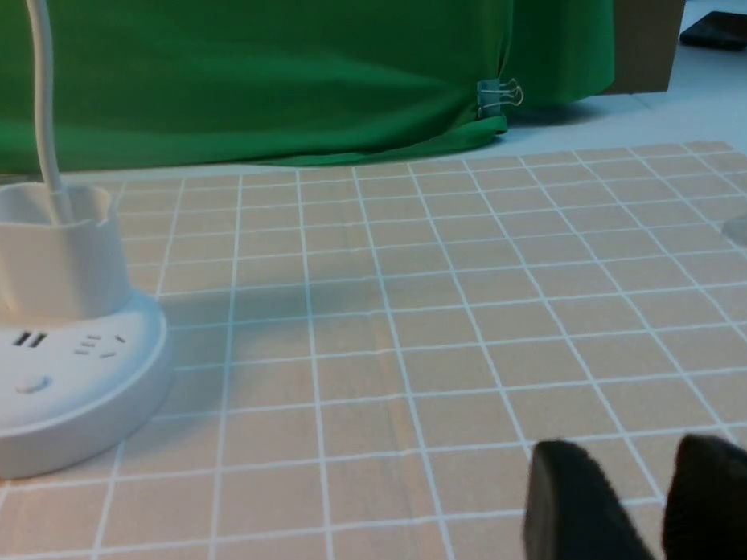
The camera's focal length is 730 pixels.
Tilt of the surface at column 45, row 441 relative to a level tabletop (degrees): 87
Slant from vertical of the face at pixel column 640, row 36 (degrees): 3
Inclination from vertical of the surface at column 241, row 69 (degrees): 3
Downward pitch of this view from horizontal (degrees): 32
